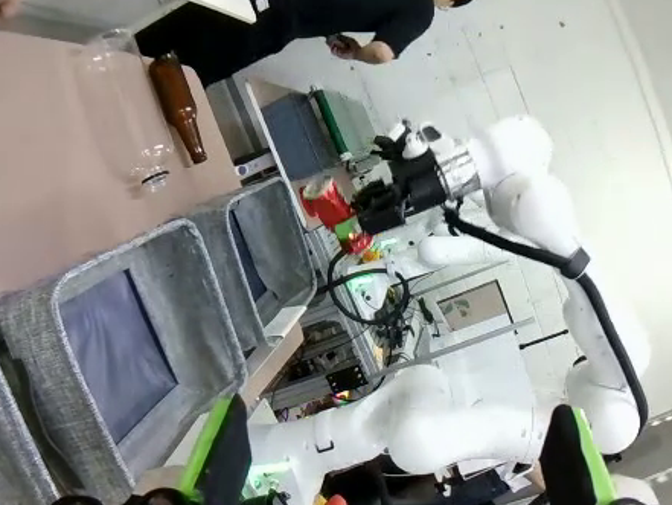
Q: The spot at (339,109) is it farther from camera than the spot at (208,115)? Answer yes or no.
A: Yes.
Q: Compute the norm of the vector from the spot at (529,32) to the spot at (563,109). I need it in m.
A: I get 0.50 m.
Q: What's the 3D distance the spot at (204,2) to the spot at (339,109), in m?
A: The distance is about 1.03 m.
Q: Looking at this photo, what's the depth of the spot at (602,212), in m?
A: I'd estimate 3.01 m.
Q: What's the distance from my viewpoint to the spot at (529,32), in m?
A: It's 2.97 m away.
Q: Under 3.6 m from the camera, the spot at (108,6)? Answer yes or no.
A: Yes.
